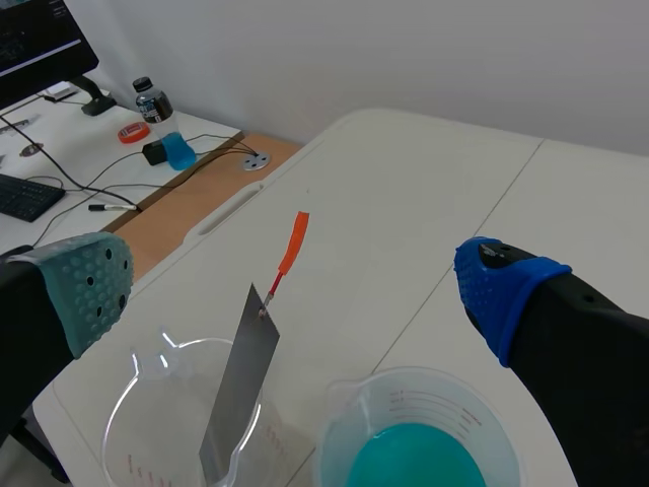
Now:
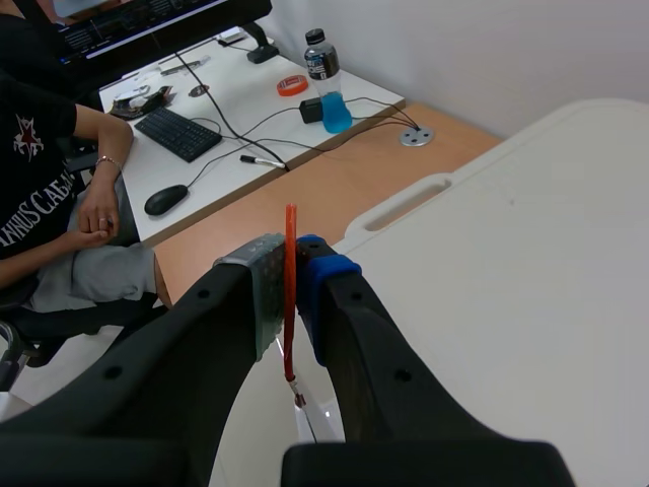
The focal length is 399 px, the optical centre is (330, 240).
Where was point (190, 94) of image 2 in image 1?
[21, 155]
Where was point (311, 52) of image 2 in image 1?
[142, 98]
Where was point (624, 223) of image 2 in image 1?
[381, 190]
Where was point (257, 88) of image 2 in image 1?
[97, 140]
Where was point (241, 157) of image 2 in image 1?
[90, 207]
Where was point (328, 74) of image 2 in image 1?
[162, 117]
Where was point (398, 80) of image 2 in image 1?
[234, 115]
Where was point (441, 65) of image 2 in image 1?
[263, 98]
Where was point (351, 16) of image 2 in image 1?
[178, 64]
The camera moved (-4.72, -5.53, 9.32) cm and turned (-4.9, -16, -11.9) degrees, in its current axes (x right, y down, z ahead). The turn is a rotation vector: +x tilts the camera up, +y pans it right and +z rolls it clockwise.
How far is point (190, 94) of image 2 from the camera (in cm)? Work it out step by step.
Same point in image 1: (21, 155)
Lens distortion: small
Without the rotation = (21, 155) rotated by (4.9, 16, 11.9) degrees = (188, 90)
Disparity in y = 90 − 94 = -4 px, too small to triangulate
Depth ≈ 133.9 cm
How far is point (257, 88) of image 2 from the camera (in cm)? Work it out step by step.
Same point in image 1: (97, 140)
Lens distortion: small
Without the rotation = (97, 140) rotated by (4.9, 16, 11.9) degrees = (249, 84)
Disparity in x = 249 − 257 = -8 px, too small to triangulate
Depth ≈ 123.3 cm
